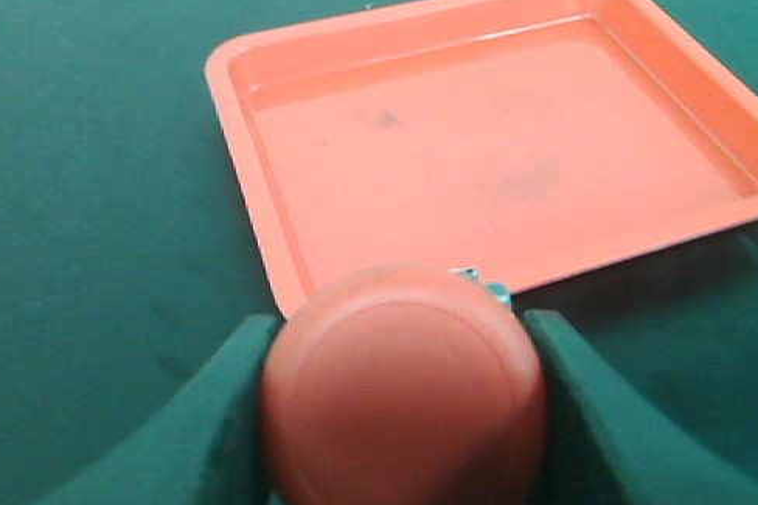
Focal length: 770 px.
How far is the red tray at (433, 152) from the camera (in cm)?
49.2
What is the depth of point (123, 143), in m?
0.511
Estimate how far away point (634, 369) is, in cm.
39.7
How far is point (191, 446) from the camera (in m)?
0.079
